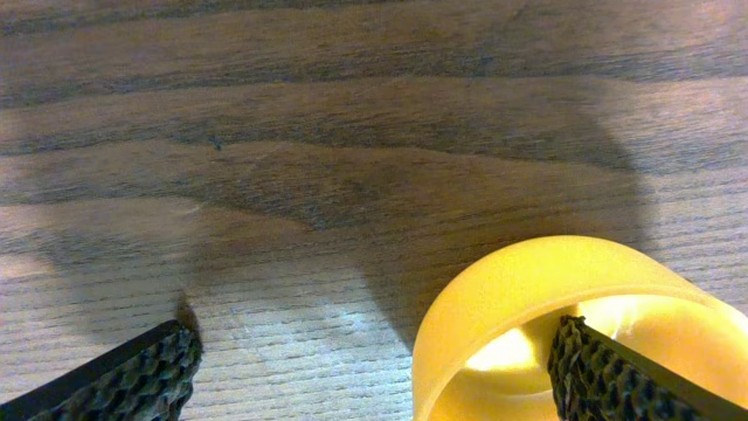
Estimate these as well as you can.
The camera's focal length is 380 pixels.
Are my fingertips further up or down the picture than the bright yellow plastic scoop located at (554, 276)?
down
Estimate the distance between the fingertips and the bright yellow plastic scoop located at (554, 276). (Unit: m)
0.046 m
